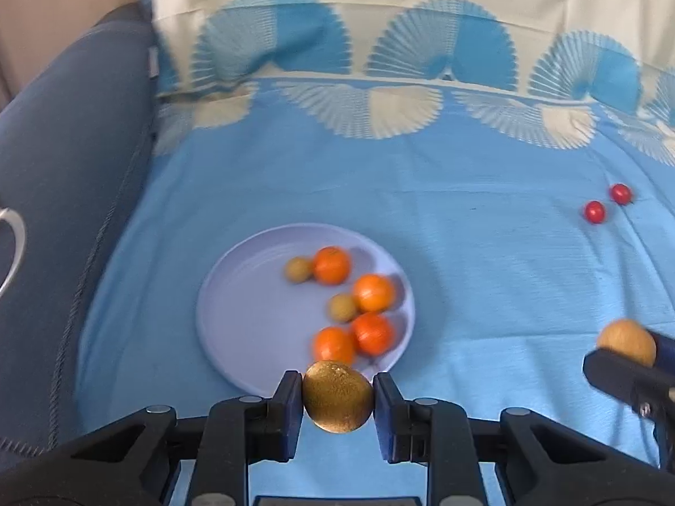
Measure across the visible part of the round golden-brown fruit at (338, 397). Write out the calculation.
Real span ≈ 2.3 cm
Edge pixels: (338, 362), (338, 433)
Span in pixels = 433 - 362 = 71 px
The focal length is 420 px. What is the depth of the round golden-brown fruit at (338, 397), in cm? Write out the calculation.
Depth = focal length × real span / span in pixels = 420 × 2.3 / 71 = 13.6 cm
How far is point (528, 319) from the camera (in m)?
0.390
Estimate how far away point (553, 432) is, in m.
0.082
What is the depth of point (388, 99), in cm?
59.2
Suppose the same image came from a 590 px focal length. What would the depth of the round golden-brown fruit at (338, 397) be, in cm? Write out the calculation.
Depth = focal length × real span / span in pixels = 590 × 2.3 / 71 = 19.1 cm
